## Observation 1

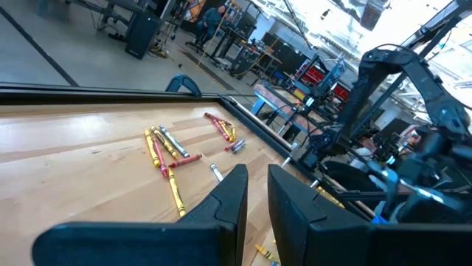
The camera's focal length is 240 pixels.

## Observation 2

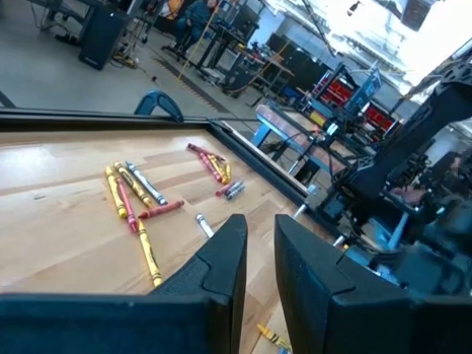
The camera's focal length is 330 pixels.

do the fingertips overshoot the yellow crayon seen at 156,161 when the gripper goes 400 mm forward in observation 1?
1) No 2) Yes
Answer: 2
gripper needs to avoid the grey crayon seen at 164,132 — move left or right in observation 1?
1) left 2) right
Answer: 2
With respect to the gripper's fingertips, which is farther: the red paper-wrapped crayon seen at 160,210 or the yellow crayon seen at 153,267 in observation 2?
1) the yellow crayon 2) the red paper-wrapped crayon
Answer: 2
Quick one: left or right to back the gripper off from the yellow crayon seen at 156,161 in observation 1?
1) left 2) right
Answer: 2
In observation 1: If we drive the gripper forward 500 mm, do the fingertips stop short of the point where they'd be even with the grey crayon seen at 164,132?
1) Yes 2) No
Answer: 2
